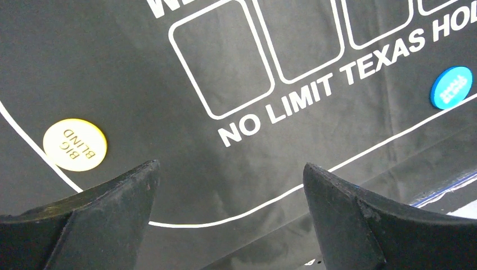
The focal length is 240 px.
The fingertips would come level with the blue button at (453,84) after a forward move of 5.7 in.
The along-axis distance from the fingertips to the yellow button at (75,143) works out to 2.0 in.
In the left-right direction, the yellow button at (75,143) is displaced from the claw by 5.5 in left.
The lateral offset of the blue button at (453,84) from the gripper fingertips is 10.2 in right.
